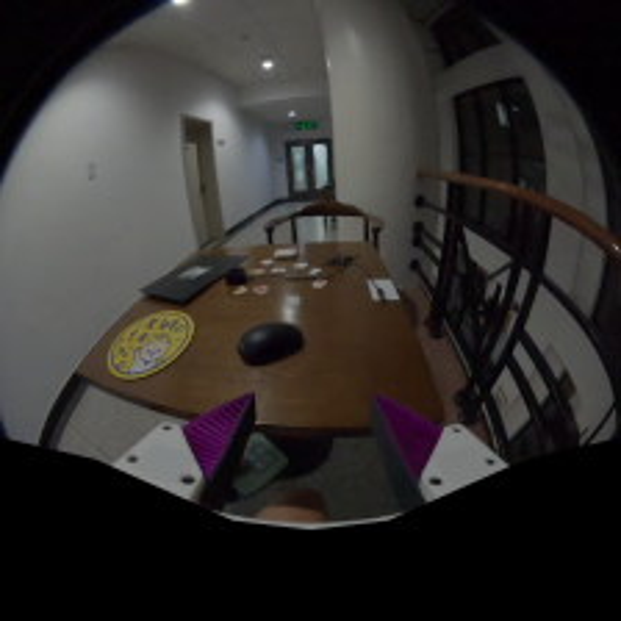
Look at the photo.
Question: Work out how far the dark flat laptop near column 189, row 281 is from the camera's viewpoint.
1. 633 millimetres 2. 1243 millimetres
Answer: 1

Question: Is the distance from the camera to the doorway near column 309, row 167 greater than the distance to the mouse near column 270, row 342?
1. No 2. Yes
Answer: 2

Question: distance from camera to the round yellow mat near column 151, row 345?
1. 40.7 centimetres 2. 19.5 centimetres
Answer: 1

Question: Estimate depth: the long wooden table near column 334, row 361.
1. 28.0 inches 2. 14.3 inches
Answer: 2

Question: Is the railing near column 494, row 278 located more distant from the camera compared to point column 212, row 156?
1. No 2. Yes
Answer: 1

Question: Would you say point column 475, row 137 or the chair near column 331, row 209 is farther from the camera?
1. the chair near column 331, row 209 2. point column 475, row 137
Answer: 2

